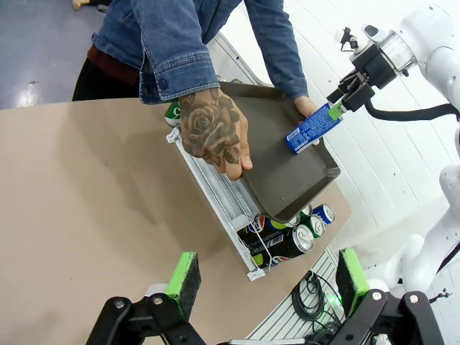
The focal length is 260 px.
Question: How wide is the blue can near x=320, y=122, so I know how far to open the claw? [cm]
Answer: 5.1 centimeters

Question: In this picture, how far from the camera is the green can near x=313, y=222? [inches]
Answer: 20.8 inches

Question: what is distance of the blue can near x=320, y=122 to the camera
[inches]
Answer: 21.0 inches

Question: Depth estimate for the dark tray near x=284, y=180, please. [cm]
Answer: 52.2 centimeters

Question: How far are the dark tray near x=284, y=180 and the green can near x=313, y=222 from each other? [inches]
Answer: 4.4 inches

